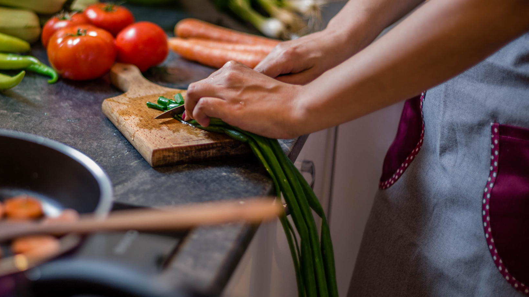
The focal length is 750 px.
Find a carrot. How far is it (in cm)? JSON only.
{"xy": [217, 33], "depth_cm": 94.8}
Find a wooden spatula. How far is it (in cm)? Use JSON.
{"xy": [87, 223], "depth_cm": 49.0}
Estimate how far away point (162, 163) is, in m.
0.680
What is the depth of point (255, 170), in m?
0.683
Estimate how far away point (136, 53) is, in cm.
85.8
